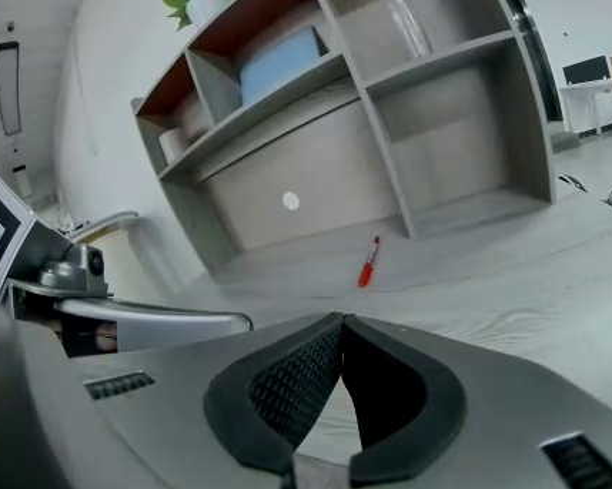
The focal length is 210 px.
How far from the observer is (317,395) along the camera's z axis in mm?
90

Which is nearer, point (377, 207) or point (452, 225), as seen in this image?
point (452, 225)

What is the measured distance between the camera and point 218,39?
34.5cm

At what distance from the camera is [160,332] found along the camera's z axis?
106mm

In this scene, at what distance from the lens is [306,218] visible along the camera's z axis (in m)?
0.589

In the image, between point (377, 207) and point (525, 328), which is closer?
point (525, 328)

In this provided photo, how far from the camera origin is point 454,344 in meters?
0.067

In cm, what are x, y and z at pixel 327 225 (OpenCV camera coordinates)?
(5.6, -4.8, 57.0)

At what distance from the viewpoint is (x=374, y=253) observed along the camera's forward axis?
1.213 feet

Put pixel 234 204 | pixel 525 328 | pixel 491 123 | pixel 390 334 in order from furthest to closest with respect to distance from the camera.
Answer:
1. pixel 234 204
2. pixel 491 123
3. pixel 525 328
4. pixel 390 334

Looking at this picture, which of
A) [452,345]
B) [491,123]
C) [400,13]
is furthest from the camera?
[491,123]

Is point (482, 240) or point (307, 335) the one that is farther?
point (482, 240)

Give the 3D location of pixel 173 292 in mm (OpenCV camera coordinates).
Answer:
(-875, 337, 1372)

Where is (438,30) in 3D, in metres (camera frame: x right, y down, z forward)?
(0.232, -0.390, 0.227)

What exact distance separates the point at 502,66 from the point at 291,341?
1.534 feet

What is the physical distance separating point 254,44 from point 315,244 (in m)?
0.522

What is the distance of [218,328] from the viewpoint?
0.123 m

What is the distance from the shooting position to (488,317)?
0.164 meters

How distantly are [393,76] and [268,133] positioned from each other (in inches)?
13.17

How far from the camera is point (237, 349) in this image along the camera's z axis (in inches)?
2.90

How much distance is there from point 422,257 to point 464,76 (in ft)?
1.169

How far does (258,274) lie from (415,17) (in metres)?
0.619

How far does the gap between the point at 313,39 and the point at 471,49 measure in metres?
0.305
